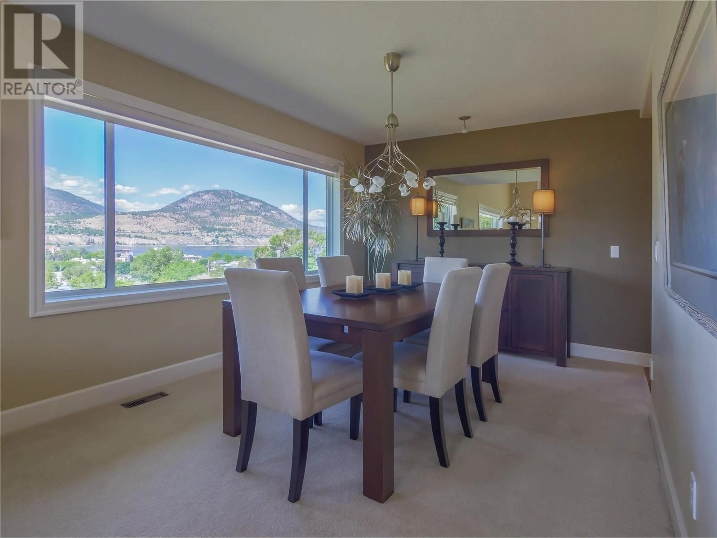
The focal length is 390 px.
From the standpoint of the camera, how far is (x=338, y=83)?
3.13 m

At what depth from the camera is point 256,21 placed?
2.28 metres

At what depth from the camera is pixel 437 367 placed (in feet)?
6.10

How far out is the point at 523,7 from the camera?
6.93 ft

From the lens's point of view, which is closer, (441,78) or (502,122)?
(441,78)

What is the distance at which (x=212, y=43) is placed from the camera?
2520 mm

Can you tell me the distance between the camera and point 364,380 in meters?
1.71

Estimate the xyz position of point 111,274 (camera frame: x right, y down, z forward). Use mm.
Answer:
(-1784, 38, 2789)

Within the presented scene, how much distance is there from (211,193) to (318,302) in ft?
6.30

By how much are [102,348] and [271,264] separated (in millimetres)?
1273

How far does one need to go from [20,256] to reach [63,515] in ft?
4.90

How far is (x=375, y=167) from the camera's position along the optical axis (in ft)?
16.5

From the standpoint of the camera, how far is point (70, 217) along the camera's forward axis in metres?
2.56

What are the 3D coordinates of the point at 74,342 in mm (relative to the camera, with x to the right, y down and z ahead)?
(-1851, 479, 2518)

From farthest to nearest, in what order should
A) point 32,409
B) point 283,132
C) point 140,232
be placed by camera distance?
point 283,132, point 140,232, point 32,409

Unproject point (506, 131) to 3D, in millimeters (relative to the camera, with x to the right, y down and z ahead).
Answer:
(1616, -1496, 4227)

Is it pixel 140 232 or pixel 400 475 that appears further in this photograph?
pixel 140 232

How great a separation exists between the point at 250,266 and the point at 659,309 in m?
3.24

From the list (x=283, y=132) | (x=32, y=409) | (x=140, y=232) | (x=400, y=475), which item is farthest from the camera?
(x=283, y=132)

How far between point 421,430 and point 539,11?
2.48 m

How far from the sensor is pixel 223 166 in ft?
11.8

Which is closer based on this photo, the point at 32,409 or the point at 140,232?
the point at 32,409

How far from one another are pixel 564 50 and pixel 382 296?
2.03 metres
